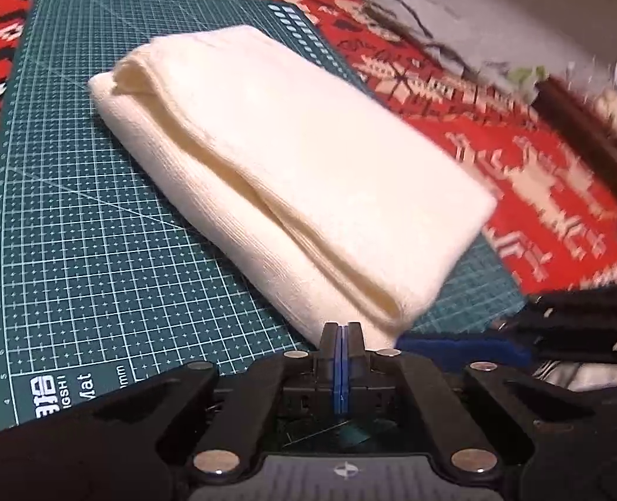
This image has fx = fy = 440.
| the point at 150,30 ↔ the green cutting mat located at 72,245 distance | 23.3 cm |
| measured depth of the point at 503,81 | 53.3 cm |
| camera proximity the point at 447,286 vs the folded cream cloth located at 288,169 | the folded cream cloth located at 288,169 |
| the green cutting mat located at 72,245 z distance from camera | 17.7 cm |
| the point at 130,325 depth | 16.7 cm |
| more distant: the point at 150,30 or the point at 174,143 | the point at 150,30 |
